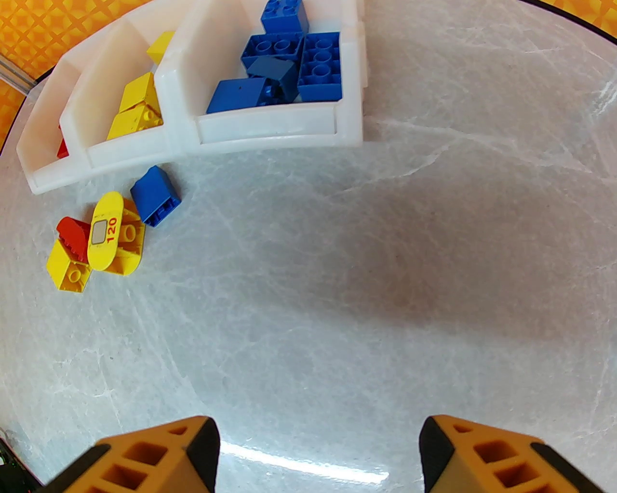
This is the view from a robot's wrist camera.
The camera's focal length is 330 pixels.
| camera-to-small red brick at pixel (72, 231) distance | 8.6 inches. |
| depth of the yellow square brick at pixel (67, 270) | 8.4 inches. |
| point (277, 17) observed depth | 7.8 inches. |
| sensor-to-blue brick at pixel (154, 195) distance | 8.7 inches. |
